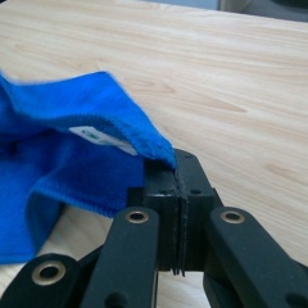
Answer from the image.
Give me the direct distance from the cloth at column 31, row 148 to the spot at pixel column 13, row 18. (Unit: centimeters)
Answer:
32.9
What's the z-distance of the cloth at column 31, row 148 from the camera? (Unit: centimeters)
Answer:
23.3
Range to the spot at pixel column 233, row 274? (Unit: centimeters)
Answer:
5.6
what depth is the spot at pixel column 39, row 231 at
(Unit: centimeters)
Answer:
18.5
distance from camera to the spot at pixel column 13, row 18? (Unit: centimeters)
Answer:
44.6
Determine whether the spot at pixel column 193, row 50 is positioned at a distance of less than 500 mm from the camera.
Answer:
Yep
